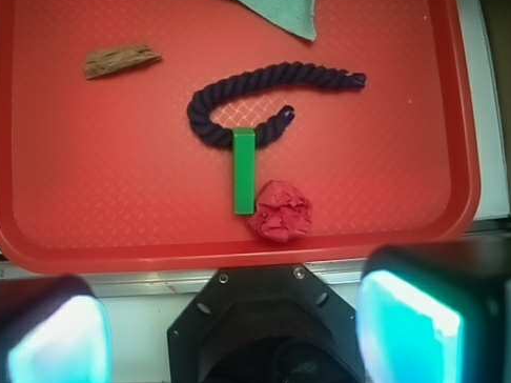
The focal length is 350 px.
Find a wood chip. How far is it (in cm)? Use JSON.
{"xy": [121, 61], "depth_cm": 28.4}
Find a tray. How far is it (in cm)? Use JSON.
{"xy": [45, 190], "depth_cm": 28.4}
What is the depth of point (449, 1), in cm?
28.4
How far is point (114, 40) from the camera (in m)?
0.30
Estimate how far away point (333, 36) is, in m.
0.30
